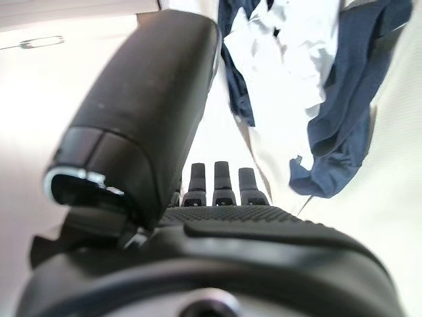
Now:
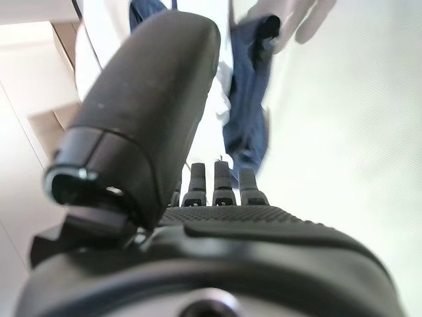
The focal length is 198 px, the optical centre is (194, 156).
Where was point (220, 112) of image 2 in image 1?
[309, 106]
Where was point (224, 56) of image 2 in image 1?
[328, 43]
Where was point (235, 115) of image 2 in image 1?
[328, 111]
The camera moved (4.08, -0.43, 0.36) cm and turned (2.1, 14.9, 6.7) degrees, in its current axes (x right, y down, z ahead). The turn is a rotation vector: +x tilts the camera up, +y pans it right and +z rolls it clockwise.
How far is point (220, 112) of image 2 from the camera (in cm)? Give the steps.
In image 1: (309, 106)
Lens distortion: small
With the camera's turn undone = (309, 106) rotated by (-2.1, -14.9, -6.7) degrees = (242, 109)
Disparity in x = 242 - 220 = 22 px
Pixels from centre = 242 - 194 = 48 px
Depth = (focal length * move right - pixels from centre * move ahead) / disparity = (198 * 4.08 - 48 * 0.36) / 22 = (807.84 - 17.28) / 22 = 790.56 / 22 = 35.9 cm
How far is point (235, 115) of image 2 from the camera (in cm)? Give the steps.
In image 1: (328, 111)
Lens distortion: small
With the camera's turn undone = (328, 111) rotated by (-2.1, -14.9, -6.7) degrees = (258, 113)
Disparity in x = 258 - 235 = 23 px
Pixels from centre = 258 - 194 = 64 px
Depth = (focal length * move right - pixels from centre * move ahead) / disparity = (198 * 4.08 - 64 * 0.36) / 23 = (807.84 - 23.04) / 23 = 784.8 / 23 = 34.1 cm
